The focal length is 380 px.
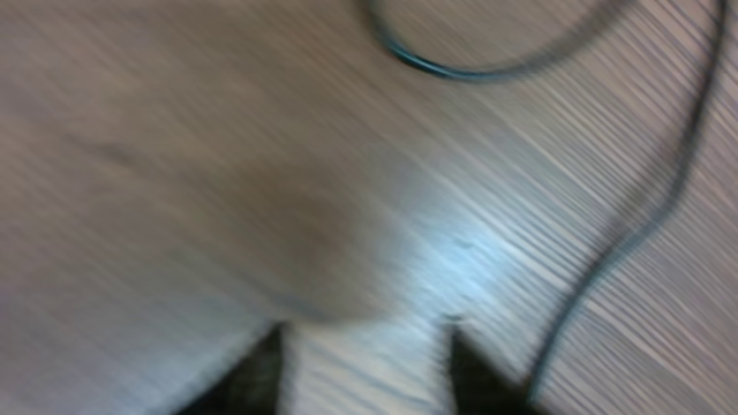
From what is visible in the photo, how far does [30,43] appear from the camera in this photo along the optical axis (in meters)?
0.16

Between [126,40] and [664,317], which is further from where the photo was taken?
[664,317]

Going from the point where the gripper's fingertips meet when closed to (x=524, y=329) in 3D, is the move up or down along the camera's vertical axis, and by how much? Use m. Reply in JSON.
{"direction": "down", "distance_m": 0.025}

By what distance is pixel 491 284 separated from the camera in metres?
0.18

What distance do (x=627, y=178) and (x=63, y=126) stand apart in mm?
258

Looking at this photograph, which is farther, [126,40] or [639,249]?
[639,249]

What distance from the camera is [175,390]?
0.563 feet

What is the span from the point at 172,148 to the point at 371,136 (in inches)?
3.48

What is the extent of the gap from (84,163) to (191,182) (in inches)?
1.84

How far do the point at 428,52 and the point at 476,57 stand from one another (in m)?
0.02

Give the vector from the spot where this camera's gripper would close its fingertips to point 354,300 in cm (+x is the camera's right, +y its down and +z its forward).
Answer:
(-0.6, 0.9, 7.9)

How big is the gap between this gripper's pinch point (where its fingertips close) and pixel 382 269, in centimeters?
7.9

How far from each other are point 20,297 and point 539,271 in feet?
0.78

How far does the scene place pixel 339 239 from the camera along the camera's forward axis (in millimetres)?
172

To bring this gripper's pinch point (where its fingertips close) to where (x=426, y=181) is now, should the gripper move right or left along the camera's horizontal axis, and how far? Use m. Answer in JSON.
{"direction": "right", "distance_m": 0.027}

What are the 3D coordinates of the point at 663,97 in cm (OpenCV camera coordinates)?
(14.0, -5.3, 17.7)

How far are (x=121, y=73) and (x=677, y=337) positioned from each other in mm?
291

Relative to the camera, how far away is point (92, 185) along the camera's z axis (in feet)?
0.54

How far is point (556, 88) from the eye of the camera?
173 millimetres

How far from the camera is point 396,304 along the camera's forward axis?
0.18 meters

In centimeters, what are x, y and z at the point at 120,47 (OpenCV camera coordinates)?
(-10.8, -6.9, 16.0)

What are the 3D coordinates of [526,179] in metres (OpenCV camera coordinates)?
(0.073, -0.014, 0.175)

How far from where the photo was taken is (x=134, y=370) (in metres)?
0.17

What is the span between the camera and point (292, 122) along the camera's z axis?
0.548 ft
